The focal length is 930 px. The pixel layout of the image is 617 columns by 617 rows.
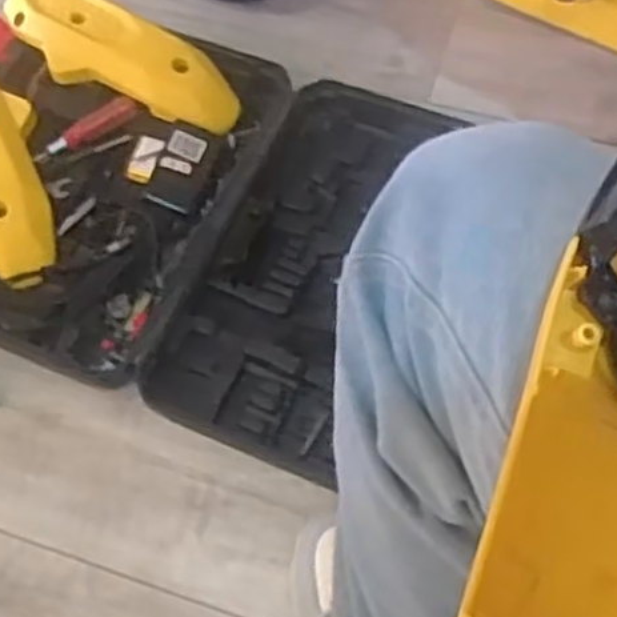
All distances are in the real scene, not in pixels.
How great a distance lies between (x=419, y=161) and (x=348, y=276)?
62 mm

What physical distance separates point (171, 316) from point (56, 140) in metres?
0.251

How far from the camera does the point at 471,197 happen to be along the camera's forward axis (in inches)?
15.64

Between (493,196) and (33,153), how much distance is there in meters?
0.718

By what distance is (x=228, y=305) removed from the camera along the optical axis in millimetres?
923

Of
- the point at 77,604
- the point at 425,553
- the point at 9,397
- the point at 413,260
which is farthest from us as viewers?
the point at 9,397

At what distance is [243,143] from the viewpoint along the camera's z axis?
3.400 ft

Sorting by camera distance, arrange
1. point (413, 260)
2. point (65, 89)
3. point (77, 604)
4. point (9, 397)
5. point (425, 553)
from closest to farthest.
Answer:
point (413, 260), point (425, 553), point (77, 604), point (9, 397), point (65, 89)

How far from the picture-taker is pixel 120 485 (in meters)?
0.864

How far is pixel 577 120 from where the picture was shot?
41.30 inches

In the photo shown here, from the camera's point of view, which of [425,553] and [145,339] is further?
[145,339]

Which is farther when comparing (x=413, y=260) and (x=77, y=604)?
(x=77, y=604)

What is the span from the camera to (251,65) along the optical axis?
3.452ft

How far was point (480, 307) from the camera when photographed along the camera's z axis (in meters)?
0.388

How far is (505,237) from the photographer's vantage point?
0.385 meters

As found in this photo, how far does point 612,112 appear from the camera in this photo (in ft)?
3.429

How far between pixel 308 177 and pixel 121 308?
0.789 ft

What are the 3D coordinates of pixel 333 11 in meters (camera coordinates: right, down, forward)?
(0.029, -0.350, 1.125)

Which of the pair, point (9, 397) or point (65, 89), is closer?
point (9, 397)

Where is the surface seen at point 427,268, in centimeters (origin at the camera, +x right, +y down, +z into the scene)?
(5.1, -1.7, 40.4)

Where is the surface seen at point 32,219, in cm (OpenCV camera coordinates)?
(-27.8, -8.9, 93.7)

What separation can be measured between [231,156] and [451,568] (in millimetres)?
656

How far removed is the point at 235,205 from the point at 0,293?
0.822 feet
